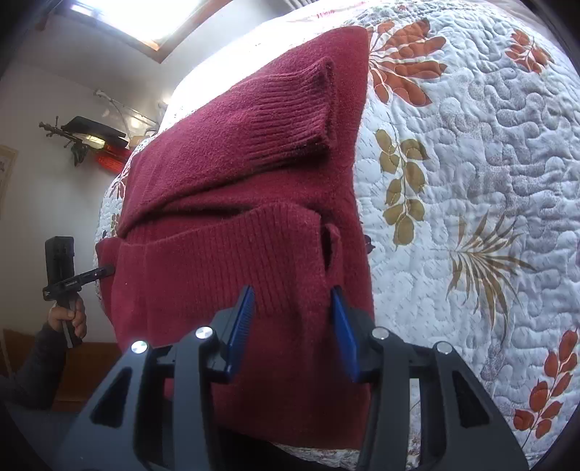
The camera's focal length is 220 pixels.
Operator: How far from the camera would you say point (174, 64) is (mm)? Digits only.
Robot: 1432
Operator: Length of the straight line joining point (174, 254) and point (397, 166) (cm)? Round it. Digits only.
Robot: 20
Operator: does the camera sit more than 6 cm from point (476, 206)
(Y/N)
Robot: Y.
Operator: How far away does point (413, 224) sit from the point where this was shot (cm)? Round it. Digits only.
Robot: 16
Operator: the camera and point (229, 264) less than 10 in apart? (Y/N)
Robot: Y.
